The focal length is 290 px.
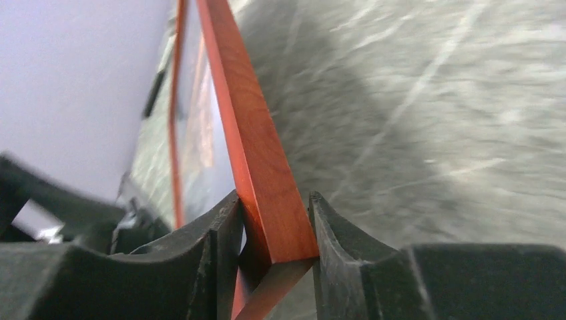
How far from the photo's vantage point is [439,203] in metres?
0.217

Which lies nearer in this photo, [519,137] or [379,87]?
[519,137]

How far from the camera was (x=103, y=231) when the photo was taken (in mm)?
478

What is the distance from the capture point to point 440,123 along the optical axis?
224 millimetres

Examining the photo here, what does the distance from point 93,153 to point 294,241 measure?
783 mm

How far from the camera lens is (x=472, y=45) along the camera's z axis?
0.708 ft

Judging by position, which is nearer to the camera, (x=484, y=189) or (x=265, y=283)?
(x=265, y=283)

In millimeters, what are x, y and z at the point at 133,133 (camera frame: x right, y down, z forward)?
(-412, -66, 764)

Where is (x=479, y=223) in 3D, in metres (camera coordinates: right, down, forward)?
(0.131, 0.045, 0.197)

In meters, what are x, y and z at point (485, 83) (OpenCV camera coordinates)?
(0.142, -0.054, 0.206)

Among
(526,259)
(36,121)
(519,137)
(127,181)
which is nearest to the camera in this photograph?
(526,259)

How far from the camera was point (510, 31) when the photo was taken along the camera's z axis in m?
0.199

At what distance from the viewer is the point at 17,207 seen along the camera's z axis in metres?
0.272

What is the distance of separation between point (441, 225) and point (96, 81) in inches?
30.49

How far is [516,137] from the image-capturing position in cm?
18.9

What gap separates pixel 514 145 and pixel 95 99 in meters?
0.803

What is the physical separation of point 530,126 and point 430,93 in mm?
71

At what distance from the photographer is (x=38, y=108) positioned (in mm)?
627

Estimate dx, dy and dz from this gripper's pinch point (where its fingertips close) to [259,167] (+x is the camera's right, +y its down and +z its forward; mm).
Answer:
(-7, -15, -17)

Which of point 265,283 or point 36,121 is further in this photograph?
point 36,121

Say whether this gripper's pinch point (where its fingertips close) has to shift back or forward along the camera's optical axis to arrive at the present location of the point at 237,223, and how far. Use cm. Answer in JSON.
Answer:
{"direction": "back", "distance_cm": 4.6}

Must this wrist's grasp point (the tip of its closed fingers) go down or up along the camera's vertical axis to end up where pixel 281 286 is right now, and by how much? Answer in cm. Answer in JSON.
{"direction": "down", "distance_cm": 3.5}

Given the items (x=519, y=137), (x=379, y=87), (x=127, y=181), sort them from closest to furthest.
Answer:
1. (x=519, y=137)
2. (x=379, y=87)
3. (x=127, y=181)

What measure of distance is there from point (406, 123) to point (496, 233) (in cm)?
10.4

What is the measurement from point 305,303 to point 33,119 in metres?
0.706

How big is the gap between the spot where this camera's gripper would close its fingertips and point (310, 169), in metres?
0.168

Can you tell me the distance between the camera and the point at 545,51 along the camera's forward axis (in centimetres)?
18.4
